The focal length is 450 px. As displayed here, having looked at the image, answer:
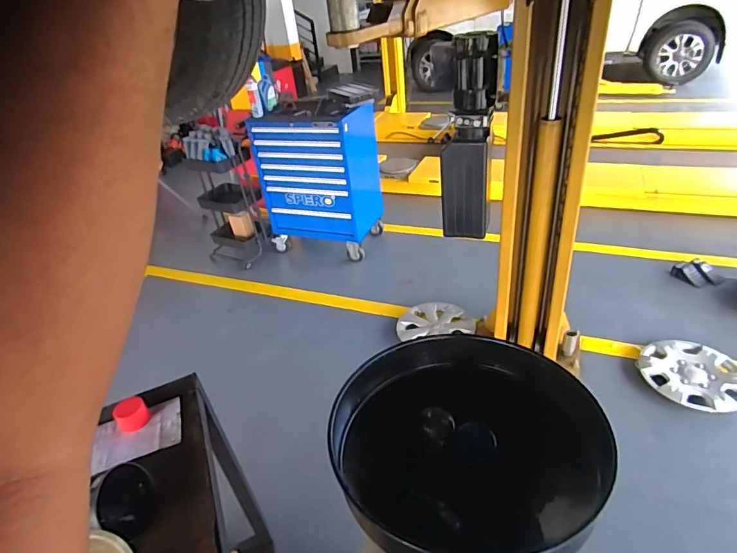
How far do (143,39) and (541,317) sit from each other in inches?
80.70

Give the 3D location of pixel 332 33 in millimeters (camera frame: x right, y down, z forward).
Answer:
(-70, -481, 884)

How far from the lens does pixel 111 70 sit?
0.17 m

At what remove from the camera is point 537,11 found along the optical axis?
1519mm

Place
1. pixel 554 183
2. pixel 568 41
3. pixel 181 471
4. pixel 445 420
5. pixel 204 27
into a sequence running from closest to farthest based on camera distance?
1. pixel 445 420
2. pixel 181 471
3. pixel 204 27
4. pixel 568 41
5. pixel 554 183

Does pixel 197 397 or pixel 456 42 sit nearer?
pixel 197 397

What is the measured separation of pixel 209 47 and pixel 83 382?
1090 millimetres

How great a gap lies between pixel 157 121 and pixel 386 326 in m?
2.29

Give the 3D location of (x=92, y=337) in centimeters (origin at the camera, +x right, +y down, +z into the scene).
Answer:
(-11.3, 2.5, 18.4)

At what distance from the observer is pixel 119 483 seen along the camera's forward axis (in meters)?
0.94

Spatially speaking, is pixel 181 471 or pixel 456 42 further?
pixel 456 42

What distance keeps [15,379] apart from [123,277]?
0.05 m

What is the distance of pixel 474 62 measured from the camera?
1.55 meters

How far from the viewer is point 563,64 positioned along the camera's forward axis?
1557 mm

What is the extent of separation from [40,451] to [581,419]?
71.6 cm

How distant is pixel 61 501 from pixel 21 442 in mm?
29

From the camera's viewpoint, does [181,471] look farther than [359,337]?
No

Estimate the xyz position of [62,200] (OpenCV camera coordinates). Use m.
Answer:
(-0.111, -0.028, 0.163)

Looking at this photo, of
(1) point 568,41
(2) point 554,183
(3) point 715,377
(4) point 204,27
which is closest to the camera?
(4) point 204,27

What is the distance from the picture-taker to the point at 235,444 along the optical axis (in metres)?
1.85

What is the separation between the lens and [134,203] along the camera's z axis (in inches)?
7.45

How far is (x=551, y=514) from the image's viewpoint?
69.8 cm

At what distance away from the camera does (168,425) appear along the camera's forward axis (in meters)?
1.03
